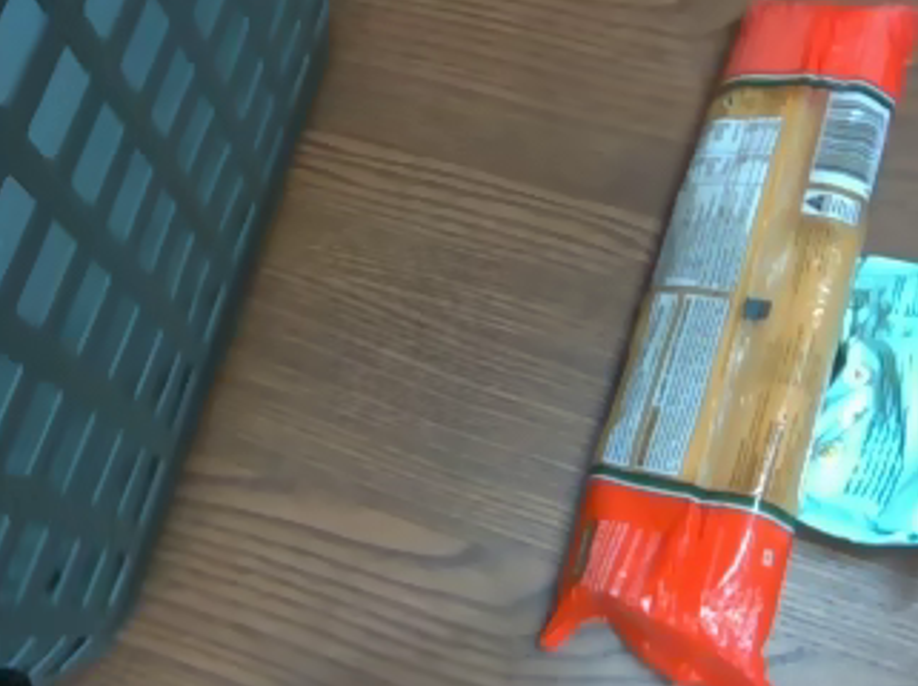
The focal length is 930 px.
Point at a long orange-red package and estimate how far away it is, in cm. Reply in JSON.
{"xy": [679, 547], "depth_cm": 32.6}
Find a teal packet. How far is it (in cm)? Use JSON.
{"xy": [896, 490], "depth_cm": 34.2}
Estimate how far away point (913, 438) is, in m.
0.34
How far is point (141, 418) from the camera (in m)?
0.31
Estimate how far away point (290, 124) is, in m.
0.40
